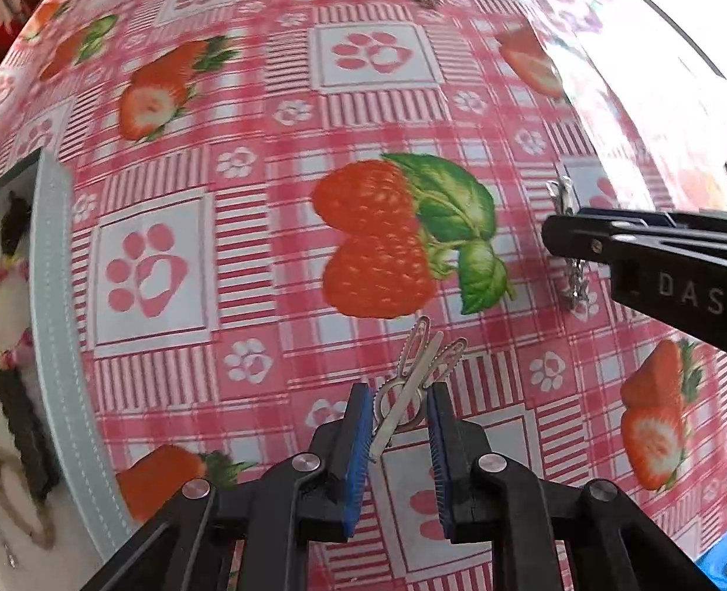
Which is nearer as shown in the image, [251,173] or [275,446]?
[275,446]

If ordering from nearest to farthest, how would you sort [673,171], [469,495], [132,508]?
[469,495] < [132,508] < [673,171]

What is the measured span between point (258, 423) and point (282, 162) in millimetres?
119

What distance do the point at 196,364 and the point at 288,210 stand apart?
0.259 ft

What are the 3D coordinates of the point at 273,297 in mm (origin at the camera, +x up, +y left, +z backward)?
(-1, 38, -149)

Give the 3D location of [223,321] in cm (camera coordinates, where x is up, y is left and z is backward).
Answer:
(-1.1, 6.0, -14.6)

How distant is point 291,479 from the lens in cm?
7.4

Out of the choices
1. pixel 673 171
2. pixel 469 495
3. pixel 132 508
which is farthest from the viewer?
pixel 673 171

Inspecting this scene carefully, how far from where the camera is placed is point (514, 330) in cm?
15.1

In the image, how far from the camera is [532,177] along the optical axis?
0.170m

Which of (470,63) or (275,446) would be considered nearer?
(275,446)

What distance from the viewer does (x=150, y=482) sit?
12.7cm

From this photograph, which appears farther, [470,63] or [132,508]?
[470,63]

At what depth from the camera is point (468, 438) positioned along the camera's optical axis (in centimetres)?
9.0

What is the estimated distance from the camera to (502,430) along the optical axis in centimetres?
14.0

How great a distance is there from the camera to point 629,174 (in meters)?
0.177

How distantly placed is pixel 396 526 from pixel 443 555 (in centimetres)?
2.7

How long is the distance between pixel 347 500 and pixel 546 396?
11.3cm

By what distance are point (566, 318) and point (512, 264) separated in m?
0.038

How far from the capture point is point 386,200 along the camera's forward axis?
16.2cm

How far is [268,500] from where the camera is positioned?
67 millimetres

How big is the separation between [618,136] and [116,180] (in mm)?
315

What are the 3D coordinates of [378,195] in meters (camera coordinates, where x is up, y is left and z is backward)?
(0.046, -0.007, -0.162)
